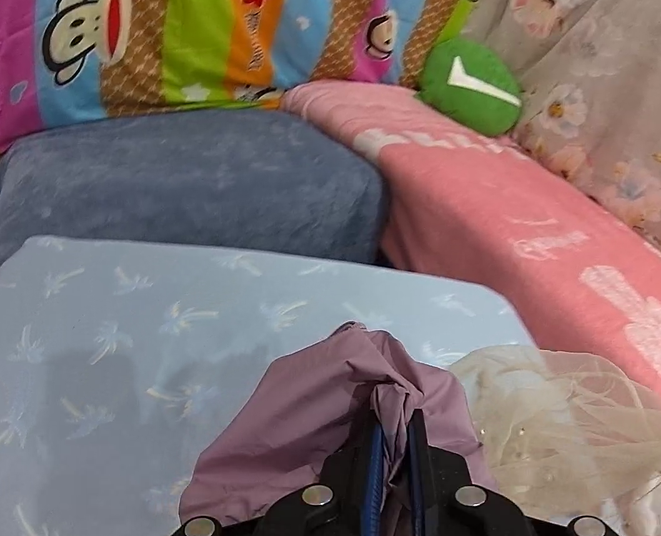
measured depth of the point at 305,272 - 17.0 in.
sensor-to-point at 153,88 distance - 27.6 in.
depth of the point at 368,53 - 37.3 in.
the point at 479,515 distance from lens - 2.4 in.
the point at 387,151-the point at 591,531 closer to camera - The point at 591,531.
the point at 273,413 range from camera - 4.6 in.
